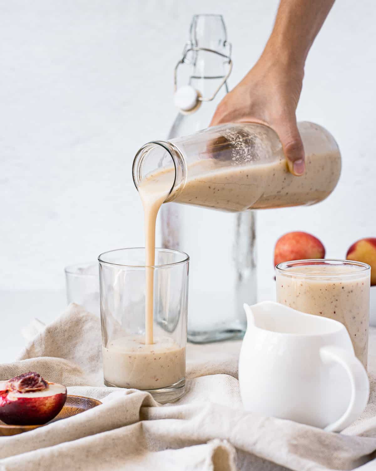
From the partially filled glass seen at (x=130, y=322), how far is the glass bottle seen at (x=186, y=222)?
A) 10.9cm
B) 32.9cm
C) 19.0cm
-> C
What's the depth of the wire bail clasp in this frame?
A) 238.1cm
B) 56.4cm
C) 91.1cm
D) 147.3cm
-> C
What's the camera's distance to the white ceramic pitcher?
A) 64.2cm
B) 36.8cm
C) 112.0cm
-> A
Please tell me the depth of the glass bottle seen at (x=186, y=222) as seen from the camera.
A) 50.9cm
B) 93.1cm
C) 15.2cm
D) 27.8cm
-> B
